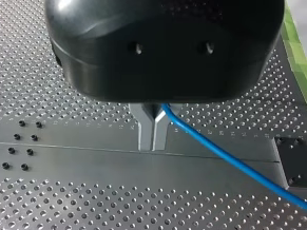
Q: How far does the camera sit from pixel (22, 141)?
A: 21.0 in.
Q: What's the distance between pixel (22, 141) and pixel (265, 118)?
A: My estimate is 17.3 in.
Q: Need depth of pixel (254, 215) from the camera.
A: Somewhere near 18.9 in.
Q: Is the camera more than 10 in away from pixel (218, 141)? (Y/N)
A: Y.
